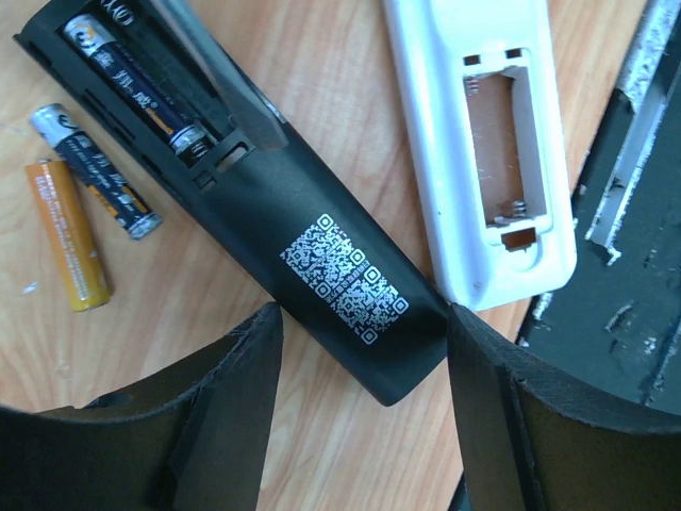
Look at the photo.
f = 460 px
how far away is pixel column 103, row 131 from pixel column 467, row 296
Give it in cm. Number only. 12.1
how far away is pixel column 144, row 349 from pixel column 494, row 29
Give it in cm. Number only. 14.5
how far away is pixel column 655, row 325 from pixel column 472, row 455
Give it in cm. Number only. 11.6
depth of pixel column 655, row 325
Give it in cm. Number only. 17.5
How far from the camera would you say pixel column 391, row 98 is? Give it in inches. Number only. 5.9
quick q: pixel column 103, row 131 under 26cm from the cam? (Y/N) Y
